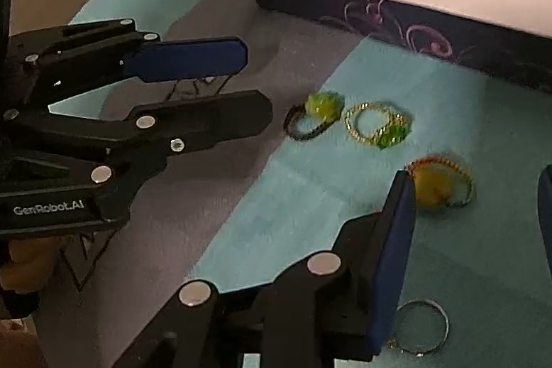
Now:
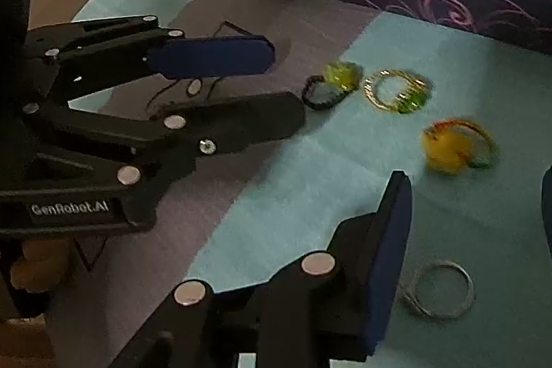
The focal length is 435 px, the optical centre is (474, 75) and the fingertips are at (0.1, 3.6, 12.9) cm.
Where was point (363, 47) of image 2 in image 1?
[345, 77]
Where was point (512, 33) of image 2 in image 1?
[493, 66]
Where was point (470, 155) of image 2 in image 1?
[448, 195]
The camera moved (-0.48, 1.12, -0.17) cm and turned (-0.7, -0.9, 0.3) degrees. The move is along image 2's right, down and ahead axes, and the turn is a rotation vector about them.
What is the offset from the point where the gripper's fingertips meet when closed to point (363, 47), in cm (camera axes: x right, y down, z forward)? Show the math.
Same point in image 1: (345, 77)
Lens distortion: small
Without the rotation = (345, 77) rotated by (0.7, 0.9, -0.3) degrees = (352, 72)
Parallax in y = 72 − 47 = 25 px
Pixels from centre = 72 − 75 = -3 px
Depth = (focal length × move down − pixels from centre × move ahead) / parallax = (435 × 1.12 − (-3) × (-0.17)) / 25 = (487.2 − 0.51) / 25 = 486.69 / 25 = 19.5 cm
Right of the camera ≈ -5.1 cm
Down from the camera ≈ -1.3 cm
From the fingertips = (right, down, depth) − fingertips = (-5.1, -1.3, 19.5) − (0.1, 3.6, 12.9) = (-5.2, -4.9, 6.6) cm
Is that point where the fingertips would close? no
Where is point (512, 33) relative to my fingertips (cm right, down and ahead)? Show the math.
Same point in image 1: (493, 66)
Lens distortion: small
Without the rotation = (493, 66) rotated by (0.7, 0.9, -0.3) degrees = (500, 61)
Parallax in y = 61 − 33 = 28 px
Pixels from centre = 61 − 75 = -14 px
Depth = (focal length × move down − pixels from centre × move ahead) / parallax = (435 × 1.12 − (-14) × (-0.17)) / 28 = (487.2 − 2.38) / 28 = 484.82 / 28 = 17.3 cm
Right of the camera = (x − centre x) × depth / focal length = (512 − 474) × 17.3 / 435 = 1.5 cm
Down from the camera = (y − centre y) × depth / focal length = (33 − 75) × 17.3 / 435 = -1.7 cm
From the fingertips = (right, down, depth) − fingertips = (1.5, -1.7, 17.3) − (0.1, 3.6, 12.9) = (1.4, -5.3, 4.4) cm
Is that point where the fingertips would close? no
